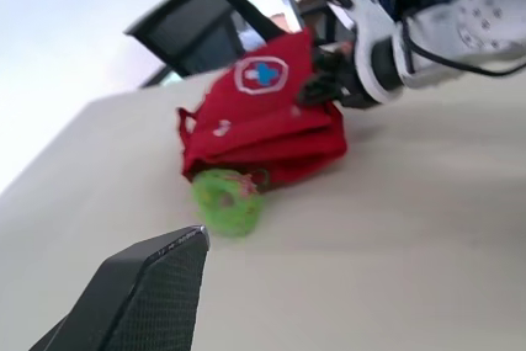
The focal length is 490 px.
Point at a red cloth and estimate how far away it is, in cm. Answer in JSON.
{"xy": [251, 129], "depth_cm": 47.0}
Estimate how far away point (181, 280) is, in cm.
8.6
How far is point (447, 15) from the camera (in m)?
0.374
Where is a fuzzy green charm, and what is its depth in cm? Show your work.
Position in the image: (227, 195)
Edge pixels: (196, 203), (263, 203)
Apparent span = 263 − 196 = 67 px
Real span ≈ 6.2 cm
Distance = focal length × real span ÷ apparent span = 490 × 6.2 ÷ 67 = 45.3 cm
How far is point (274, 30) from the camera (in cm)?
119.3
